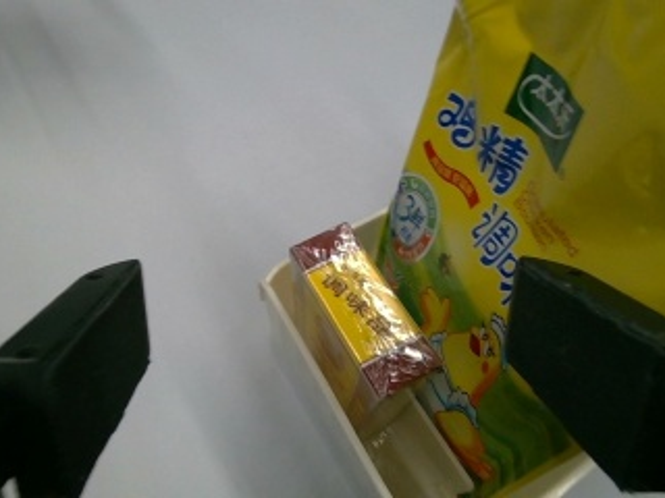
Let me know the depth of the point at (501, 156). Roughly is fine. approximately 15 cm
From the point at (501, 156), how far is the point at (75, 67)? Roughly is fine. approximately 37 cm
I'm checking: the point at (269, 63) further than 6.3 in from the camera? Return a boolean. true
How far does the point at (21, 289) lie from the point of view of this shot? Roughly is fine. approximately 27 cm
